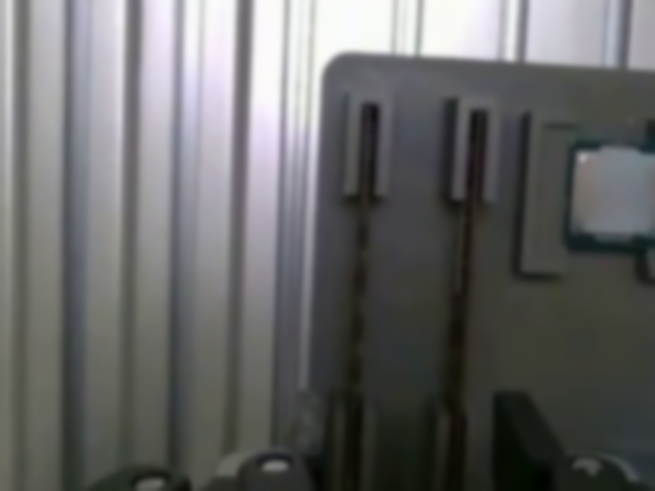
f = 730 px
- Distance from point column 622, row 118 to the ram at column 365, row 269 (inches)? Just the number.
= 4.2
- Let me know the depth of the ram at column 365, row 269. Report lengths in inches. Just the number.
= 10.3
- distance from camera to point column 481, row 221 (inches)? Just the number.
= 10.2
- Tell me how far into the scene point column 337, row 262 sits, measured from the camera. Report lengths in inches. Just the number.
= 10.3
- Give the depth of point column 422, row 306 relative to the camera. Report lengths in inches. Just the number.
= 10.3
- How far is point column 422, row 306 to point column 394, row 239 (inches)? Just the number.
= 1.0
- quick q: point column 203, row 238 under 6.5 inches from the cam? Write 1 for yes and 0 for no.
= 0
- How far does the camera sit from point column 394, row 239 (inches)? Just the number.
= 10.2
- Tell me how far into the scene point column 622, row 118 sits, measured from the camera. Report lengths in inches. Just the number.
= 10.0
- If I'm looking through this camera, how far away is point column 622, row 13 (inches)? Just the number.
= 10.2
